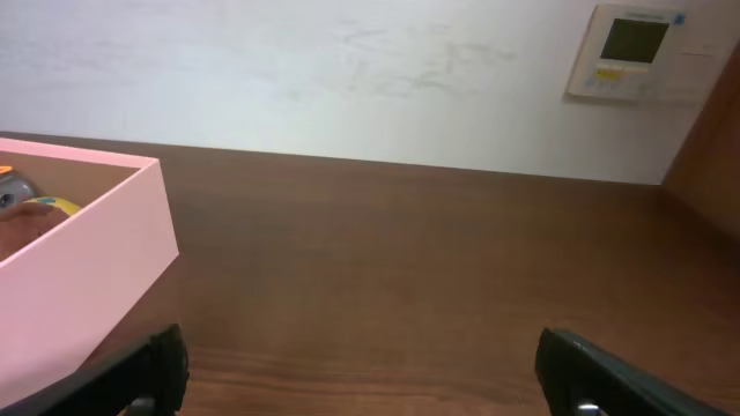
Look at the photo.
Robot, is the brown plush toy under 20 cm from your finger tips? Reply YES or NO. NO
